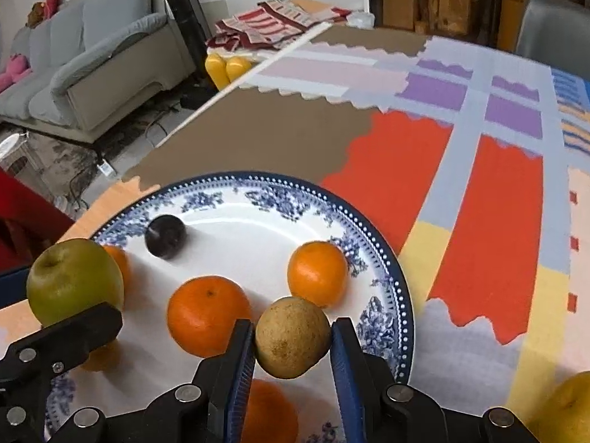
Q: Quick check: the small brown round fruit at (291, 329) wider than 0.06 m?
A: No
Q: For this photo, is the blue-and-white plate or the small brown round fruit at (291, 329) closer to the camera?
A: The small brown round fruit
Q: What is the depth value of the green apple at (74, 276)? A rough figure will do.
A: Approx. 0.12 m
